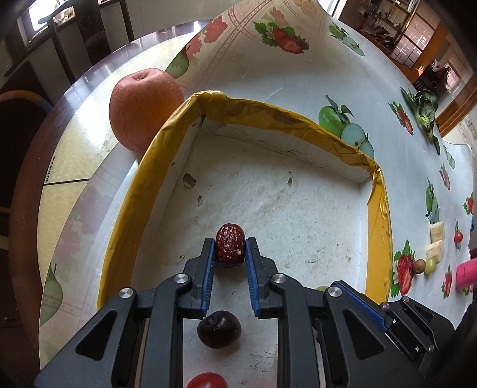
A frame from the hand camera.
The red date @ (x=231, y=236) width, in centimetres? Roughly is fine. approx. 2 centimetres
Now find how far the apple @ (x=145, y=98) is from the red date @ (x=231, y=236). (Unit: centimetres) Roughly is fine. approx. 11 centimetres
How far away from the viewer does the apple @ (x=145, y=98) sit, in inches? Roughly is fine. approx. 4 inches
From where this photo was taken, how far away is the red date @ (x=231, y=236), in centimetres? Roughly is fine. approx. 12 centimetres
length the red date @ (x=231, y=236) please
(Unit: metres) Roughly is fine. approx. 0.03 metres
